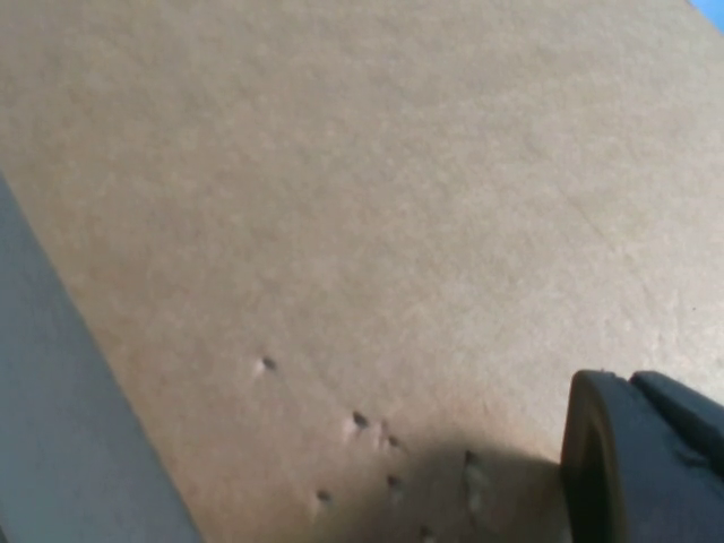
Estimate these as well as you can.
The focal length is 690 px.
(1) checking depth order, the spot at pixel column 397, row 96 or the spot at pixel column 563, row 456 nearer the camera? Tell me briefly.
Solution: Going with the spot at pixel column 563, row 456.
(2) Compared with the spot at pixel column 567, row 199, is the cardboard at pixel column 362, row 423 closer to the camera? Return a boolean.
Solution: True
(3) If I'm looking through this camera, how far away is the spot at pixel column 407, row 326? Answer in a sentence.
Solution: I'd say 12.2 cm.
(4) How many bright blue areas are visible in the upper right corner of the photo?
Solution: There is one bright blue area in that corner.
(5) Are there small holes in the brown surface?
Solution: Yes, there are several small holes in the brown surface.
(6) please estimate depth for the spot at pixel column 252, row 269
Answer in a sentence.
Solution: Its depth is about 11.4 cm.
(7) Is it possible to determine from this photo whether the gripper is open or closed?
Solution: No, it is not clear.
